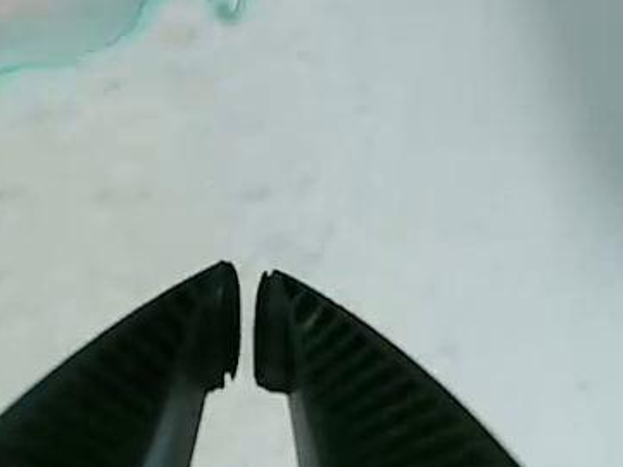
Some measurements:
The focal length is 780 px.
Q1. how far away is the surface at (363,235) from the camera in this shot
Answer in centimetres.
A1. 37.0

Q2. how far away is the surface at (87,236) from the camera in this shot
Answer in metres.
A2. 0.297

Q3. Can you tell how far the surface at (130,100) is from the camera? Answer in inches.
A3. 12.1

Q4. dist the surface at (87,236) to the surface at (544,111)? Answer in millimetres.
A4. 262

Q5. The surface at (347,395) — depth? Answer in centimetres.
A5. 10.8

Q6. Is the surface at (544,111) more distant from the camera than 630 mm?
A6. no

